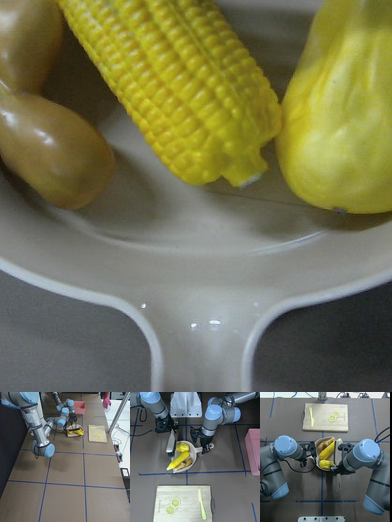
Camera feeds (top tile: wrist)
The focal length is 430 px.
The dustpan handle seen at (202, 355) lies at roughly 0.142 m from the camera.
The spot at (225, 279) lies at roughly 0.170 m from the camera.
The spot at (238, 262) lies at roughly 0.183 m from the camera.
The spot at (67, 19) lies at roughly 0.171 m from the camera.
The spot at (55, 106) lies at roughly 0.177 m from the camera.
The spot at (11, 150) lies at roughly 0.174 m from the camera.
